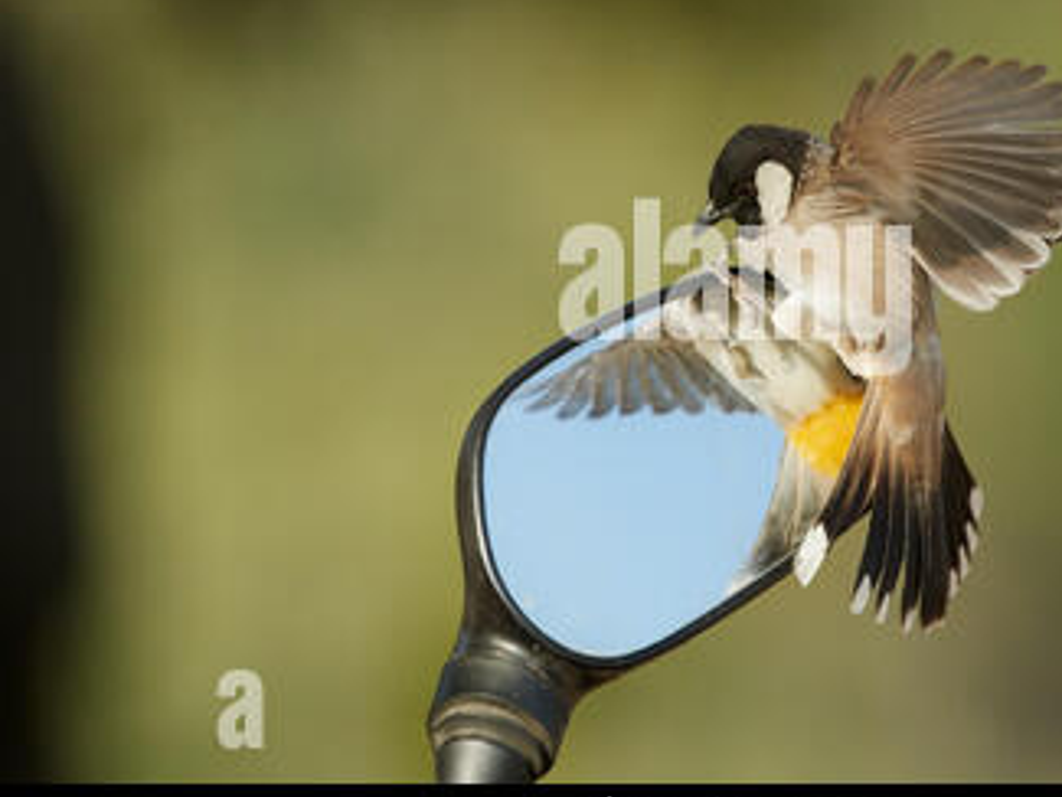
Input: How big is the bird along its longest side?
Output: ~18.8 cm
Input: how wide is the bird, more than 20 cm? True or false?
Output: False
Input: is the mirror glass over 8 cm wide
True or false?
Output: True
